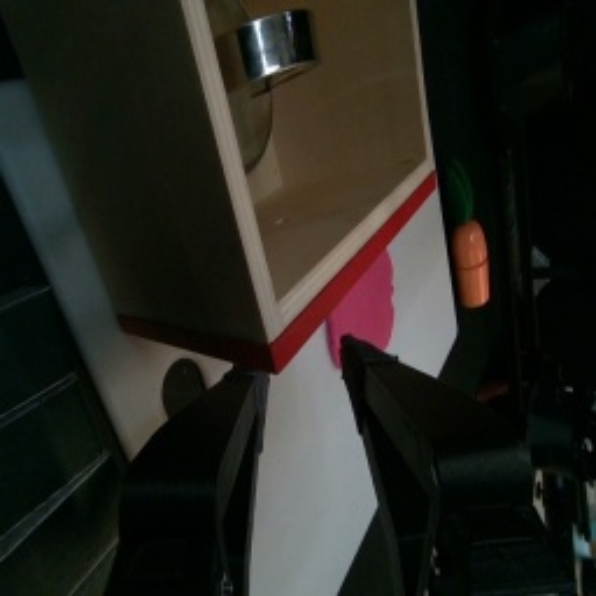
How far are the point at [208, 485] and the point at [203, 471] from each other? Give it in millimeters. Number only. 3
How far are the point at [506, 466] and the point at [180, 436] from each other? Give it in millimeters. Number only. 69
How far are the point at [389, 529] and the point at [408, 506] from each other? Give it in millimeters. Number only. 7
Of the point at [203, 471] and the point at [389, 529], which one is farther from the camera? point at [389, 529]
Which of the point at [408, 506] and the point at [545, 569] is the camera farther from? point at [408, 506]
